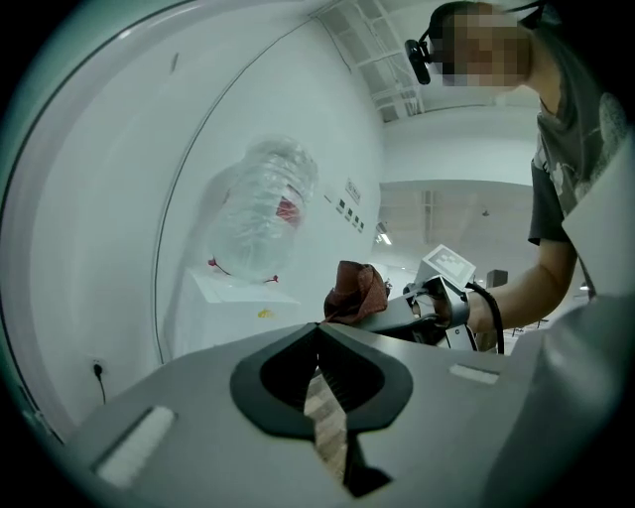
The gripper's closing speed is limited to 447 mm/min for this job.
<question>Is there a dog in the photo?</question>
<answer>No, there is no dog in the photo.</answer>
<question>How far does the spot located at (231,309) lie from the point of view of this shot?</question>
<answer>26.9 centimetres.</answer>
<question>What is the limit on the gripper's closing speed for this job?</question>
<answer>The gripper's closing speed is limited to 447 mm/min.</answer>
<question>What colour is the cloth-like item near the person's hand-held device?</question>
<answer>Reddish brown</answer>
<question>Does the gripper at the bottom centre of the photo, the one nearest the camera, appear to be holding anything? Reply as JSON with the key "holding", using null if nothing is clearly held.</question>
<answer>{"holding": null}</answer>
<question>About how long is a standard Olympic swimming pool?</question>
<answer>50 metres</answer>
